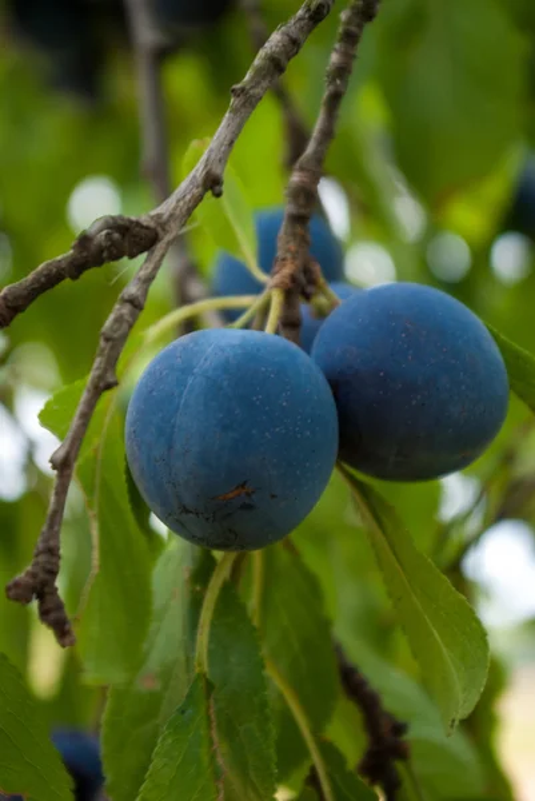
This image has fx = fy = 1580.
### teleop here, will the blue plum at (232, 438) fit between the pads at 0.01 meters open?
no

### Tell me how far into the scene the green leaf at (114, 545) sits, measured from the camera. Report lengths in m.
about 0.272 meters

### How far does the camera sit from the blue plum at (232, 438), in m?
about 0.233 meters

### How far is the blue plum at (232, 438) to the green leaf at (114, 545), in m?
about 0.049 meters

